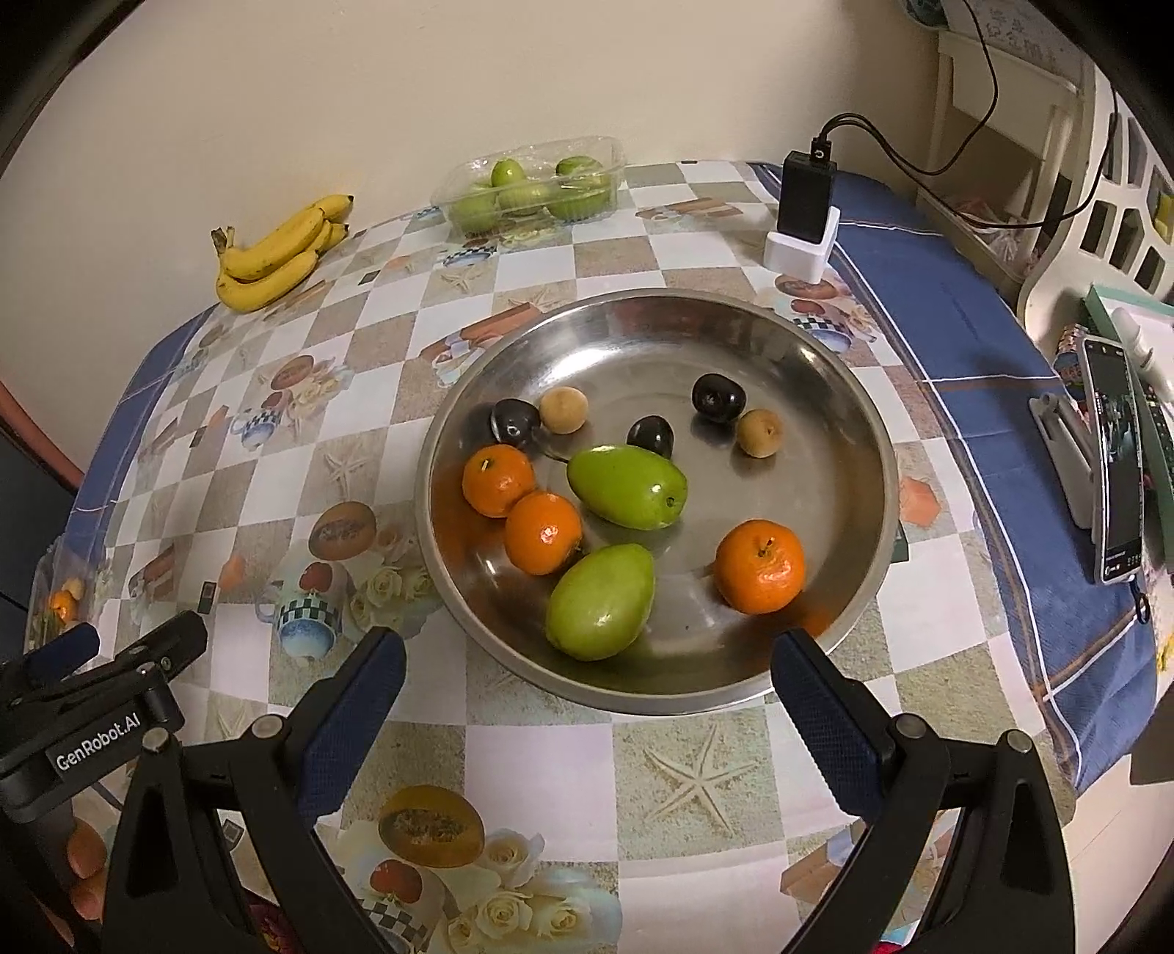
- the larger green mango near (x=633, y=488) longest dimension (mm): 56
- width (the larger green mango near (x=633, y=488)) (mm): 36
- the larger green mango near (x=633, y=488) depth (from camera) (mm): 193
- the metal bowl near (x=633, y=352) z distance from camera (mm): 267
